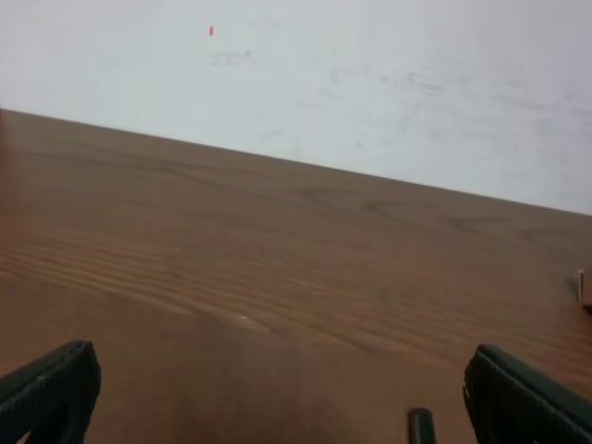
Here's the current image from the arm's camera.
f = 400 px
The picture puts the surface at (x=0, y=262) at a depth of 35.2 cm.
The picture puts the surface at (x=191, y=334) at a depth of 31.4 cm.
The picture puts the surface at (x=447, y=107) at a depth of 57.4 cm.
